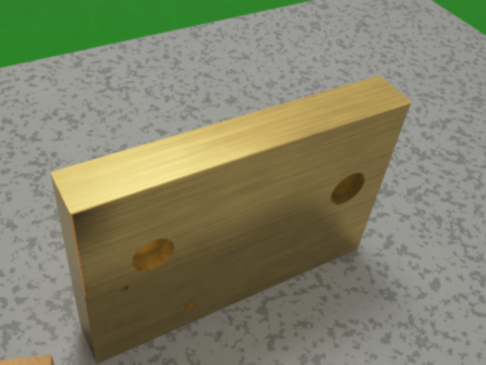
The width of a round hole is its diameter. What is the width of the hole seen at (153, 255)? roughly 23 mm
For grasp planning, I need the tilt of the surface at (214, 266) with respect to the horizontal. roughly 90 deg
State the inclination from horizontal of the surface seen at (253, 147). roughly 1 deg
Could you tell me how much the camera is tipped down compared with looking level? roughly 44 deg
